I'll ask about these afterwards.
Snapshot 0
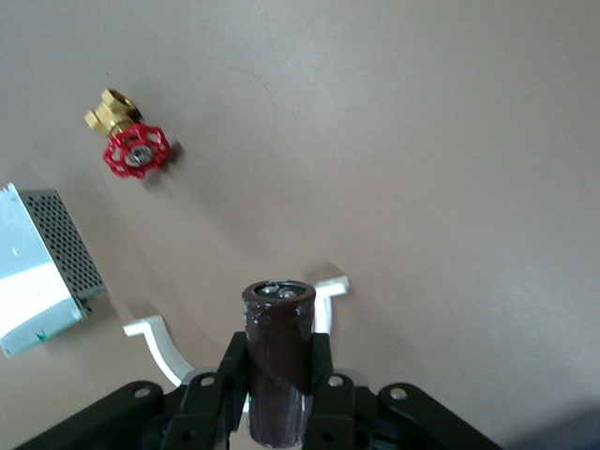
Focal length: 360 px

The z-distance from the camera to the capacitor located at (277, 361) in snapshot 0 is 13.8 cm.
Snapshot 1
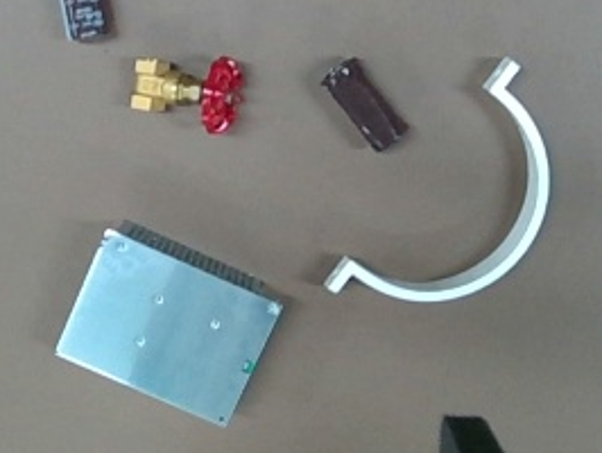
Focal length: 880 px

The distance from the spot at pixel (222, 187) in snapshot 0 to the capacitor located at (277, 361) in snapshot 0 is 19.8 cm.
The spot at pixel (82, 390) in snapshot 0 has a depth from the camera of 36.2 cm.
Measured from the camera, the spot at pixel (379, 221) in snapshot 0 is 28.3 cm away.
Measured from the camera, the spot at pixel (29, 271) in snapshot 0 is 31.2 cm away.
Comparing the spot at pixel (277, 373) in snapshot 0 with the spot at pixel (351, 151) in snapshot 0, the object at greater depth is the spot at pixel (351, 151) in snapshot 0.
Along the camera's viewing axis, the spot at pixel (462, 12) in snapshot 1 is 59.4 cm out.
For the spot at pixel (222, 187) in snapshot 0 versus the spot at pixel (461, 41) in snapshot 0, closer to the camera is the spot at pixel (461, 41) in snapshot 0.
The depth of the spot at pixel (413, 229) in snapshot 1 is 63.0 cm.
